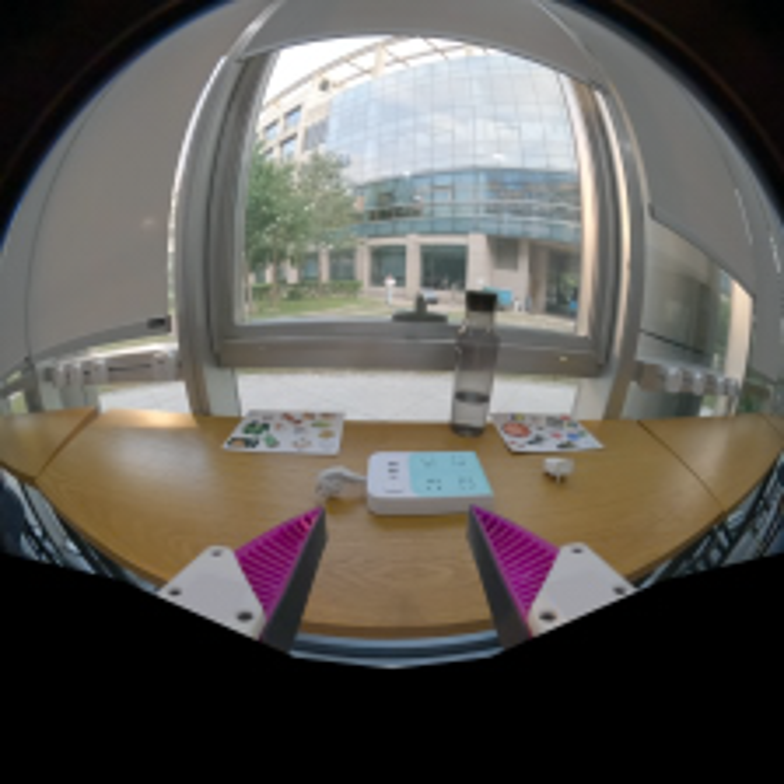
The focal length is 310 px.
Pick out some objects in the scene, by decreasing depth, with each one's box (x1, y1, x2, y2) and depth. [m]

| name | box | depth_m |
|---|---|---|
| colorful sticker sheet | [490, 413, 602, 452] | 0.549 |
| colorful sticker sheet | [224, 410, 343, 455] | 0.535 |
| clear water bottle | [452, 290, 500, 438] | 0.477 |
| white power strip | [368, 452, 494, 514] | 0.373 |

